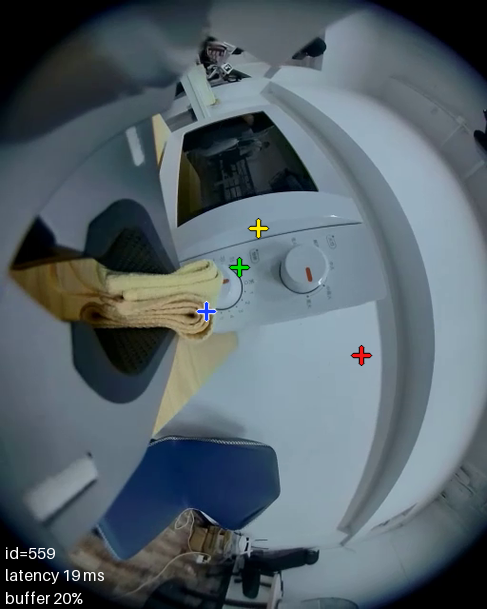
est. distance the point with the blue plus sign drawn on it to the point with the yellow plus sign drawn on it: 8.3 centimeters
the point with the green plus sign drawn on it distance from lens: 13.1 centimeters
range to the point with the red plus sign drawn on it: 48.3 centimeters
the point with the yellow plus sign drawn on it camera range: 11.8 centimeters
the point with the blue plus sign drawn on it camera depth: 9.5 centimeters
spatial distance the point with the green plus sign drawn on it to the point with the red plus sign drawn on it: 64.3 centimeters
